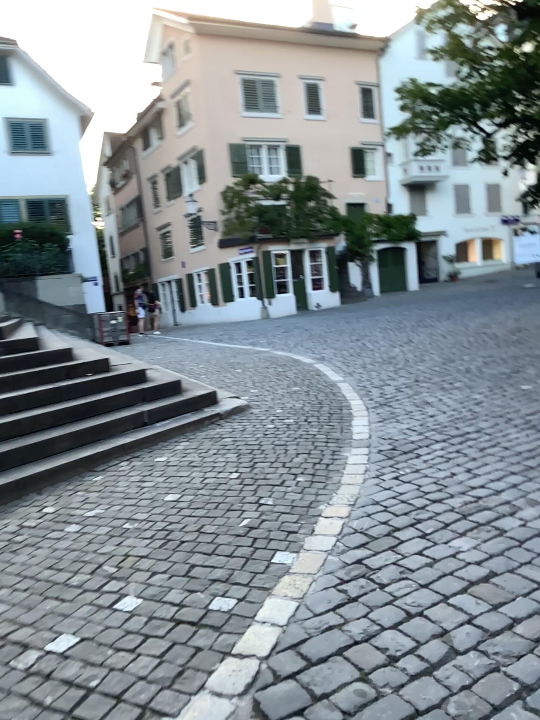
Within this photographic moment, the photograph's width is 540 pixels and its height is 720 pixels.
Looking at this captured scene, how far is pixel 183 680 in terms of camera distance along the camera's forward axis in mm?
2070

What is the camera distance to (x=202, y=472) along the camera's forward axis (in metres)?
4.31

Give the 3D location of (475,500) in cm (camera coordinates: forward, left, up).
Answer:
(329, -114, -82)

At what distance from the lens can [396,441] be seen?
4.62 m

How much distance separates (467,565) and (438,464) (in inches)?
55.6

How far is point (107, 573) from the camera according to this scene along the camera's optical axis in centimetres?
290

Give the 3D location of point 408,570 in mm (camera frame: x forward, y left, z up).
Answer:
(2641, -615, -968)

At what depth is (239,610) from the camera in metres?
2.50

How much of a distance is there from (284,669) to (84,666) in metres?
0.74

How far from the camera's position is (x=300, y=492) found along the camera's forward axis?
12.4ft

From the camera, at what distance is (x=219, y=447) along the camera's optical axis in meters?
4.90

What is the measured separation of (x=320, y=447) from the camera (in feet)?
15.4

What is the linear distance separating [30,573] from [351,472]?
6.81 ft

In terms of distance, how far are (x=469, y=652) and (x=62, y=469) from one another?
3.42 metres

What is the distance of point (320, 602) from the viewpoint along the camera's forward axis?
2.50 m

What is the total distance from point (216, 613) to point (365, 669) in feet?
2.33

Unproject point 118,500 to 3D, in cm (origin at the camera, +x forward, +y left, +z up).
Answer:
(388, 98, -97)
